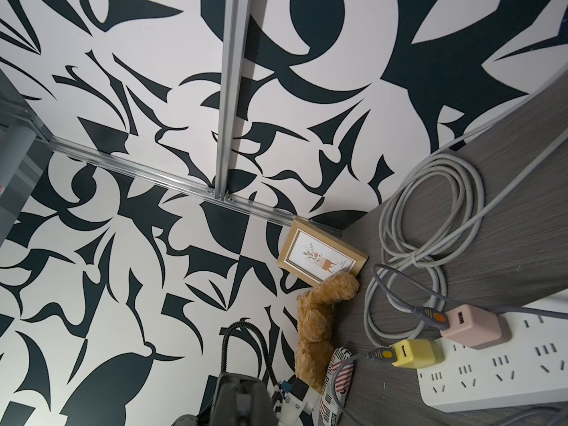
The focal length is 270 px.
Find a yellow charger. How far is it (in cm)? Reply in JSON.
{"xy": [416, 353], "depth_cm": 33.2}
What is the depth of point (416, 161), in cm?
53.0
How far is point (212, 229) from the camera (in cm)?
83.2
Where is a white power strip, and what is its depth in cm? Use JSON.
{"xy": [534, 369], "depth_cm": 24.6}
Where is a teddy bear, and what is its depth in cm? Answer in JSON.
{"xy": [338, 287], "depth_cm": 63.0}
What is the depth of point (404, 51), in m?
0.371
